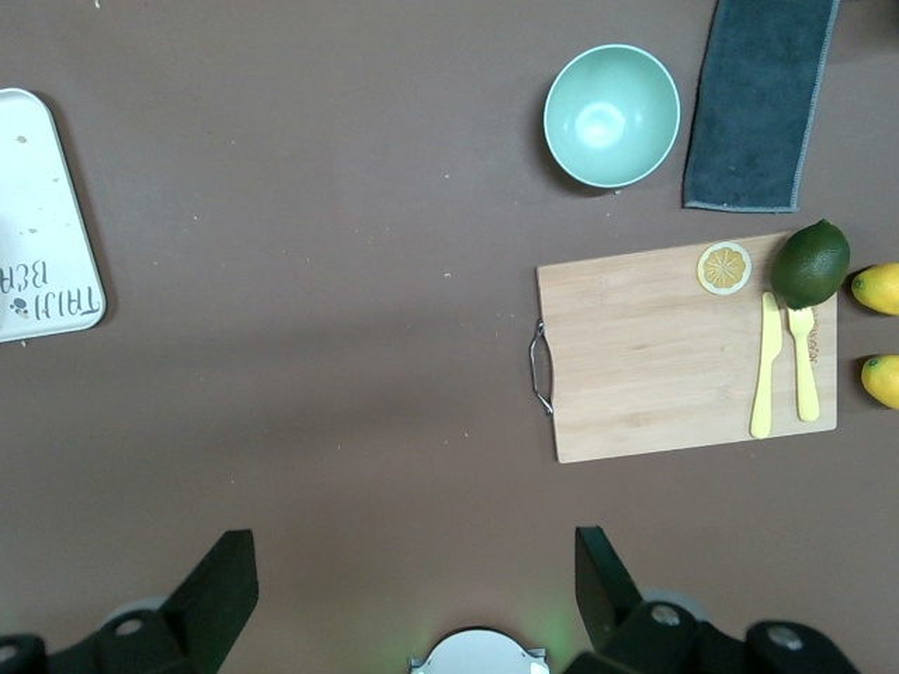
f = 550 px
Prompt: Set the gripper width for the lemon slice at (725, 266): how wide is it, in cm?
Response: 5.9 cm

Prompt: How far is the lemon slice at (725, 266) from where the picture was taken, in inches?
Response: 23.6 in

